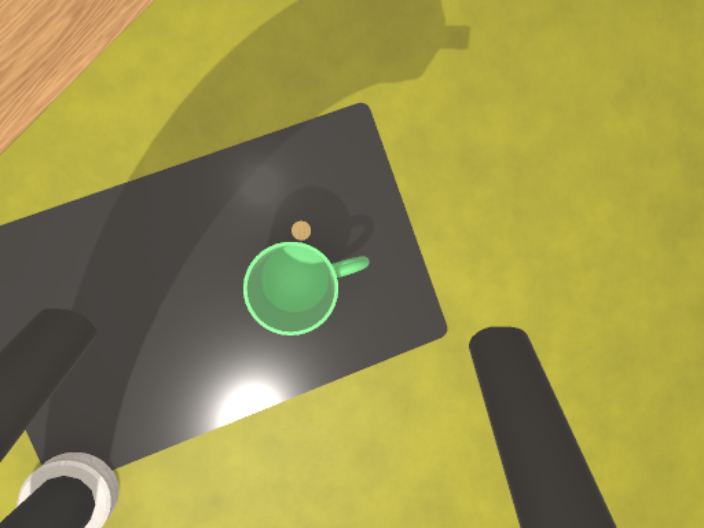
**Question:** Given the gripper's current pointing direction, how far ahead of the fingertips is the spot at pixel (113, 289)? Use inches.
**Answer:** Estimated 10.3 inches.

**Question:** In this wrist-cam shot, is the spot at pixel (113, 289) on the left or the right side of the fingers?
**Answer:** Going by the photo, left.

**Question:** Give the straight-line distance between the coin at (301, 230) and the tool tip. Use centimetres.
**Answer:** I estimate 35.8 centimetres.

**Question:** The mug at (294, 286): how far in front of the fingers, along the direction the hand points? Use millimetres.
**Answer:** 282 millimetres forward.

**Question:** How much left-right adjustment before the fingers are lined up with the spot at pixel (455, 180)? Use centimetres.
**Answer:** My estimate is 12.5 centimetres right.

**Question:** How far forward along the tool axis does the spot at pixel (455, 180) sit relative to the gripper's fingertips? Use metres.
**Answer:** About 0.371 metres, forward only.

